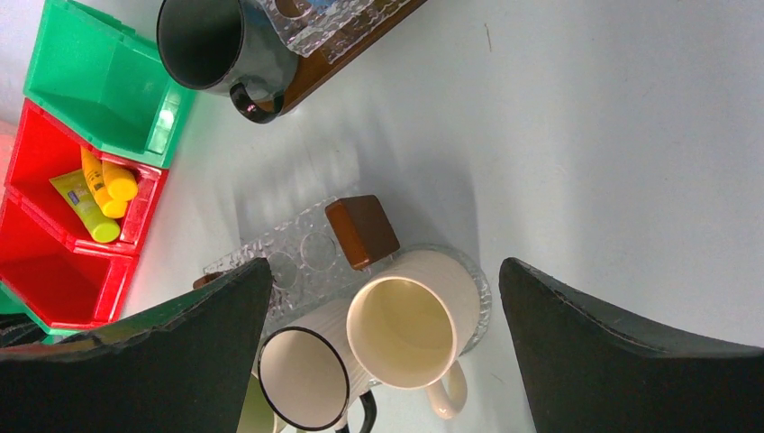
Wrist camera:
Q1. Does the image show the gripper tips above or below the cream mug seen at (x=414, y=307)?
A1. In the image, the gripper tips are above the cream mug seen at (x=414, y=307).

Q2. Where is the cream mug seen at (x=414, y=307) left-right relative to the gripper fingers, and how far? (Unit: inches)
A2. My estimate is 1 inch right.

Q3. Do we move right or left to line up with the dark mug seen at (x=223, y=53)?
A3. Left.

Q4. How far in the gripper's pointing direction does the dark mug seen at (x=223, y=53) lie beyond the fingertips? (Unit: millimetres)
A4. The dark mug seen at (x=223, y=53): 277 millimetres.

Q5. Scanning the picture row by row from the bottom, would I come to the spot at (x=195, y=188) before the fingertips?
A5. No.

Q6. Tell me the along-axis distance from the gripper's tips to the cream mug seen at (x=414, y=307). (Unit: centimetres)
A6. Approx. 9 centimetres.

